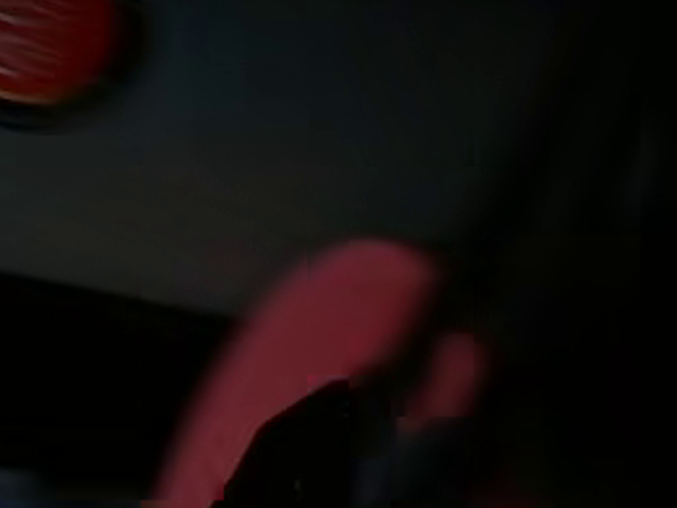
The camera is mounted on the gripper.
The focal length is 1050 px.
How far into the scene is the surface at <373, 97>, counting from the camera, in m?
0.237 metres
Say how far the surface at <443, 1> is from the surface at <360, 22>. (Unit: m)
0.022 metres
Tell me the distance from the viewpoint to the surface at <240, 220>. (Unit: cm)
25.1 centimetres
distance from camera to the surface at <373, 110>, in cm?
23.8 centimetres
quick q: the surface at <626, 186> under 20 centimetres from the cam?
yes
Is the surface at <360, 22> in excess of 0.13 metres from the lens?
yes
